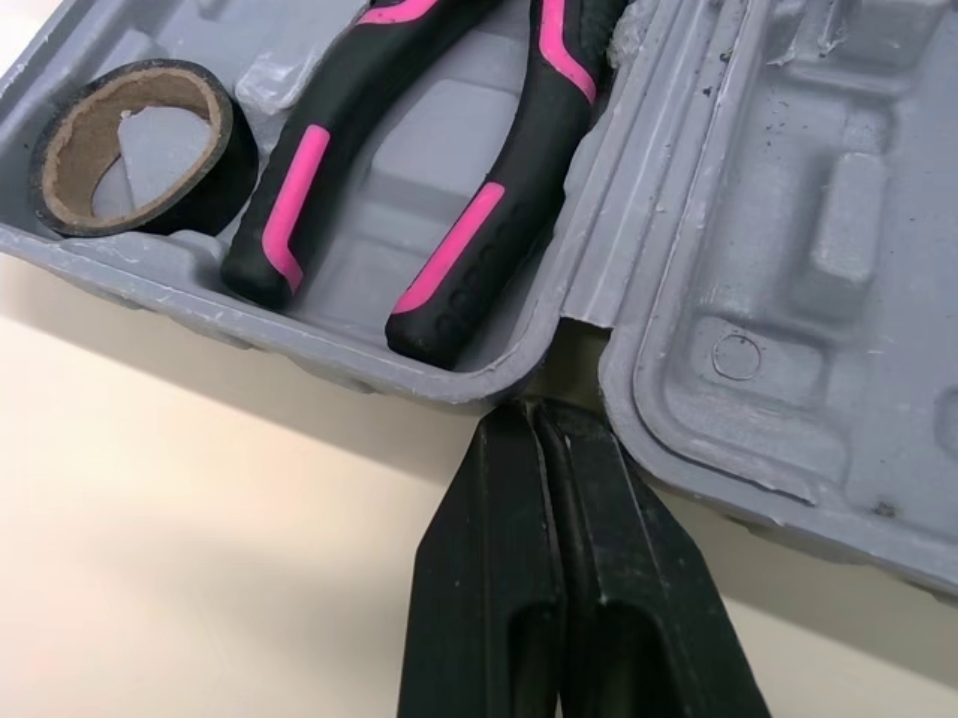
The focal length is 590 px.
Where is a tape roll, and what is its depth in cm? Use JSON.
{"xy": [78, 148], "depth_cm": 12.1}
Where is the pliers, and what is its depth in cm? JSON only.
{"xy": [397, 38], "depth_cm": 11.4}
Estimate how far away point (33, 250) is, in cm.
10.3
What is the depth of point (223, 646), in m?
0.094
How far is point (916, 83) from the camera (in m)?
0.110
